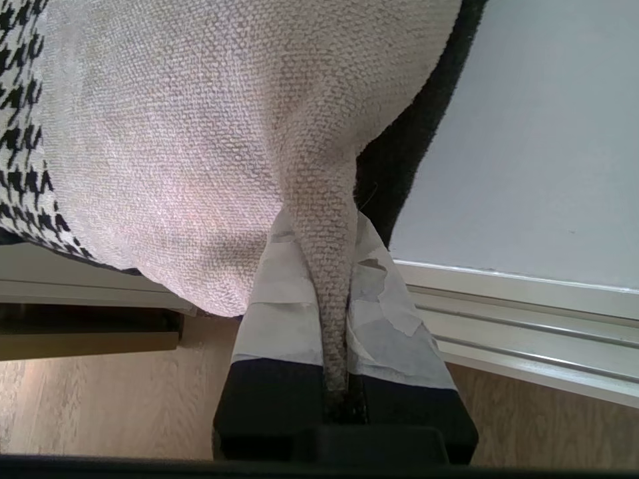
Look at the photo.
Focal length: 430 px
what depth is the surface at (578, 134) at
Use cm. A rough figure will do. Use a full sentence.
In this image, the depth of the surface at (578, 134) is roughly 57cm.

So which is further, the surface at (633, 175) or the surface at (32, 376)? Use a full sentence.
Of the surface at (633, 175) and the surface at (32, 376), the camera is farther from the surface at (32, 376).

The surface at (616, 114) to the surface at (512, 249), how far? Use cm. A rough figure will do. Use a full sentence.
The actual distance between the surface at (616, 114) and the surface at (512, 249) is close to 20cm.

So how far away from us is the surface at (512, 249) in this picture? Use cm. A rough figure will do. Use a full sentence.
Seen from the camera, the surface at (512, 249) lies at a depth of 60cm.

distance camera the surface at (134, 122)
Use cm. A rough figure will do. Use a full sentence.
Relative to the camera, the surface at (134, 122) sits at a depth of 16cm.

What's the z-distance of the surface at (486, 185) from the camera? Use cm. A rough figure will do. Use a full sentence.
As far as I can tell, the surface at (486, 185) is 62cm from the camera.

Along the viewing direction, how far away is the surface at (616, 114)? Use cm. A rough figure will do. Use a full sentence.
Looking through the camera, the surface at (616, 114) is about 55cm away.

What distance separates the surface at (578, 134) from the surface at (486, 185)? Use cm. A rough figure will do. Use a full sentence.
The surface at (578, 134) and the surface at (486, 185) sit about 12cm from each other.

